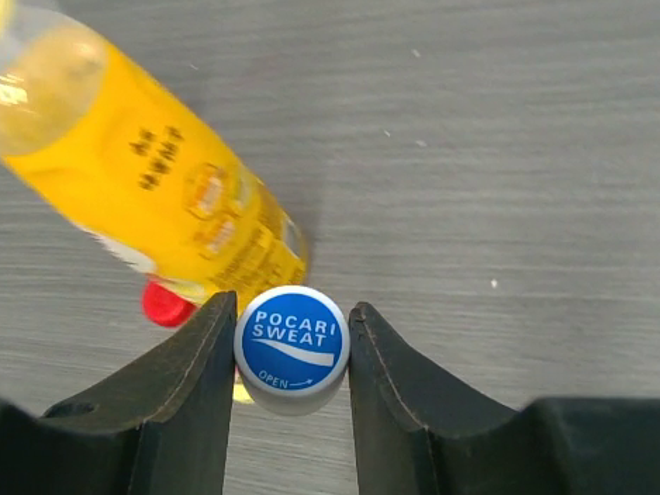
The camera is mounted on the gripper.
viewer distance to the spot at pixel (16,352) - 0.34m
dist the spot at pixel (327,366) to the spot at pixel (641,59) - 0.27m
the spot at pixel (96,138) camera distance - 0.16m
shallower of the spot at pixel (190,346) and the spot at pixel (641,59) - the spot at pixel (190,346)
